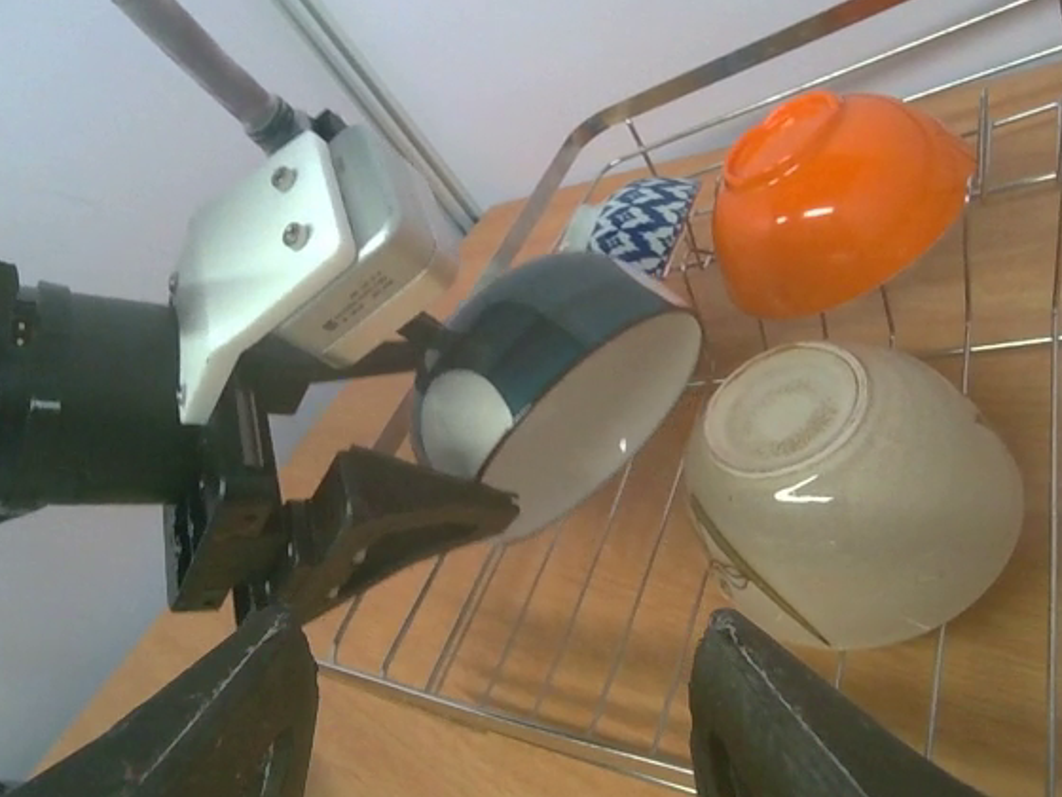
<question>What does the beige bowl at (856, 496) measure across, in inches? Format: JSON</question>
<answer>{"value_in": 4.0}</answer>
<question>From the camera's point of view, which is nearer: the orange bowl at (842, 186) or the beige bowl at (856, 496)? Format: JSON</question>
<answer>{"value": "beige bowl"}</answer>
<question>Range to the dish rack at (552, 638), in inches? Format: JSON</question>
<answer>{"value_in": 14.5}</answer>
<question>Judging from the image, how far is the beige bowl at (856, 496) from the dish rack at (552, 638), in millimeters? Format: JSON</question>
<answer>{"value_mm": 187}</answer>
